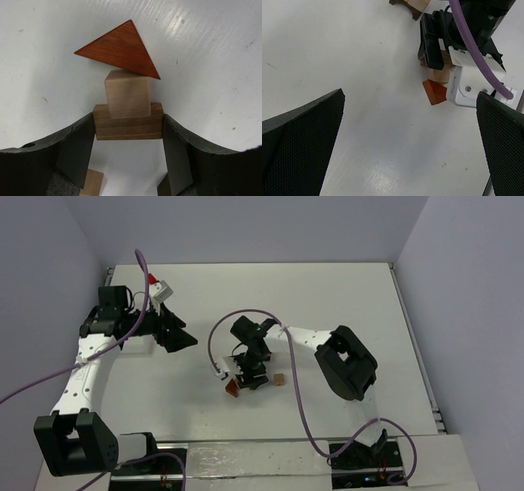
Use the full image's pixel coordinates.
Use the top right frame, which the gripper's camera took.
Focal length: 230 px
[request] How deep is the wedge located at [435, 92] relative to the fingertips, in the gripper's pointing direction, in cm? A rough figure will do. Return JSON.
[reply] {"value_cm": 12}
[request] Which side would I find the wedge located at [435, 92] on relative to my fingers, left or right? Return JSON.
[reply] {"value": "right"}
